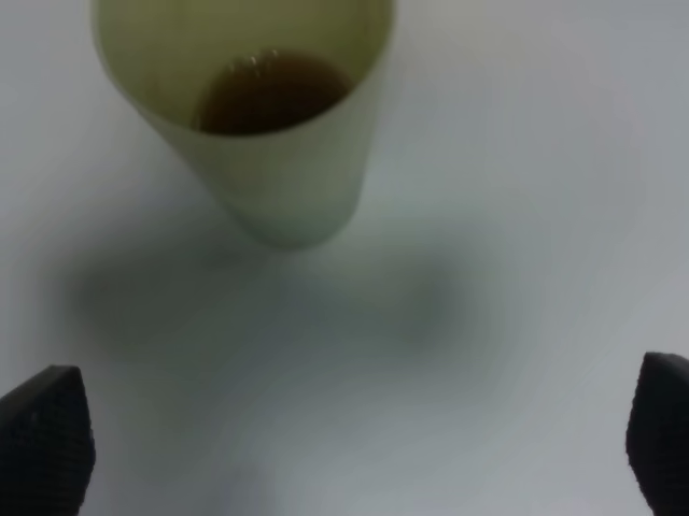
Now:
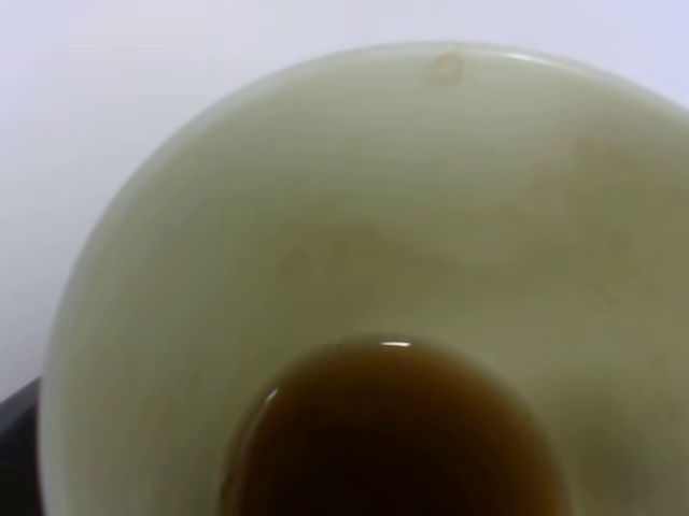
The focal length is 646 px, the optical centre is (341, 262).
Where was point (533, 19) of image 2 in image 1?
out of view
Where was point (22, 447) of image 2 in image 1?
on the gripper
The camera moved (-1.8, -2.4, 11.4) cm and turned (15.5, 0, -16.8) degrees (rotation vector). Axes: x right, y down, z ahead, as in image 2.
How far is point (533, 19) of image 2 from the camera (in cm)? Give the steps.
In image 1: out of view, so can't triangulate
Depth ≈ 24.0 cm
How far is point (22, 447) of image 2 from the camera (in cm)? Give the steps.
In image 1: it moves with the camera, so can't triangulate
Depth ≈ 9.5 cm
